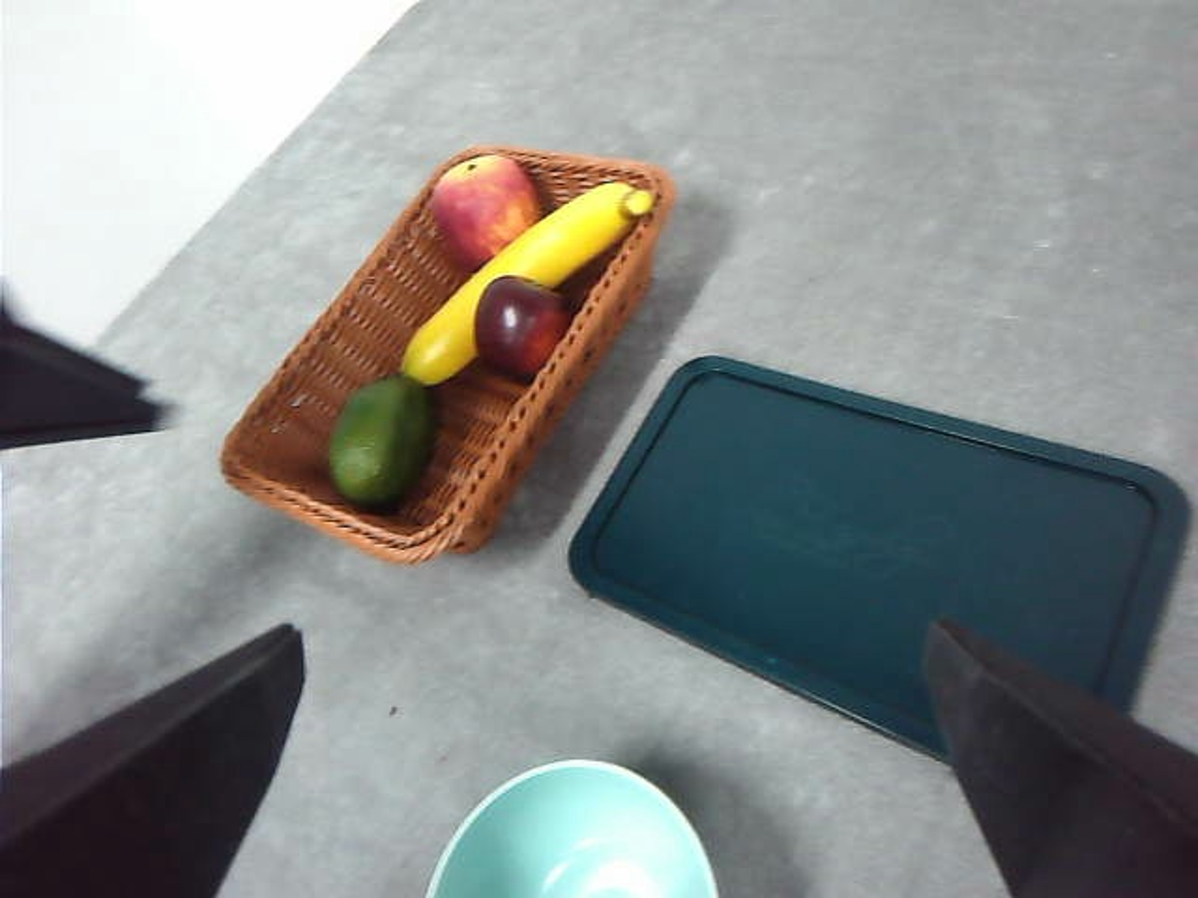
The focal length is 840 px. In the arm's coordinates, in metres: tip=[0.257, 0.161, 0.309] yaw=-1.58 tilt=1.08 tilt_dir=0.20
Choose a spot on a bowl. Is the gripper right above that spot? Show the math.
Bowl: pixel (571, 835)
Going straight down, the gripper lands: below the image
Gap right in the image ≈ -0.117 m
Gap up in the image ≈ 0.046 m
Image right, in the arm's axes = (cos(yaw), sin(yaw)) = (cos(-1.58), sin(-1.58)) = (-0.009, -1.000)
Image up, in the arm's axes = (-sin(yaw), cos(yaw)) = (1.000, -0.009)
Move = gap right × image right + gap up × image up = -0.117 × (-0.009, -1.000) + 0.046 × (1.000, -0.009) = (0.047, 0.117) m
New position = tip + move = (0.257, 0.161) + (0.047, 0.117) = (0.304, 0.278) m
Distance to move = √(0.047² + 0.117²) = 0.126 m
Lined up (within 0.02 m)? 0.126 ≥ 0.02, so no
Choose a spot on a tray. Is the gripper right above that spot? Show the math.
Tray: pixel (882, 545)
Going straight down, the gripper lands: below the image
Gap right in the image ≈ 0.039 m
Gap up in the image ≈ 0.167 m
Image right, in the arm's axes = (cos(yaw), sin(yaw)) = (cos(-1.58), sin(-1.58)) = (-0.009, -1.000)
Image up, in the arm's axes = (-sin(yaw), cos(yaw)) = (1.000, -0.009)
Move = gap right × image right + gap up × image up = 0.039 × (-0.009, -1.000) + 0.167 × (1.000, -0.009) = (0.167, -0.041) m
New position = tip + move = (0.257, 0.161) + (0.167, -0.041) = (0.424, 0.120) m
Distance to move = √(0.167² + (-0.041)²) = 0.172 m
Lined up (within 0.02 m)? 0.172 ≥ 0.02, so no
